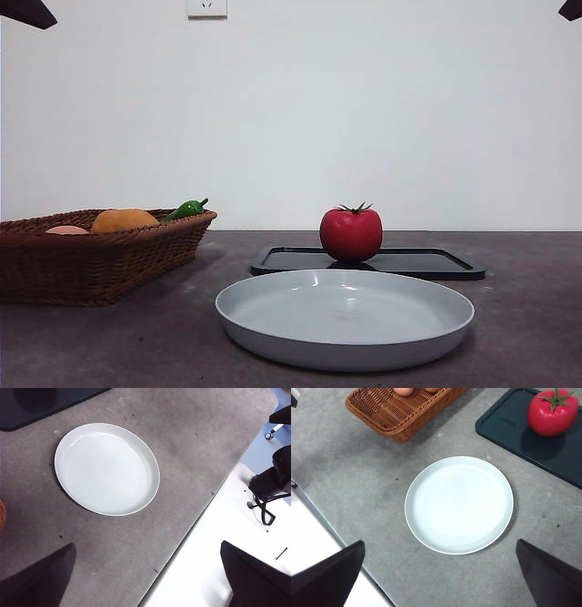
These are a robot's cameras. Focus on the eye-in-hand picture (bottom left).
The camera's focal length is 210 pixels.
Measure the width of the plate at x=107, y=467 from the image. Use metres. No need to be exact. Around 0.19 m
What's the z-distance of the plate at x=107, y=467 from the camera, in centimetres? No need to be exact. Around 38 cm
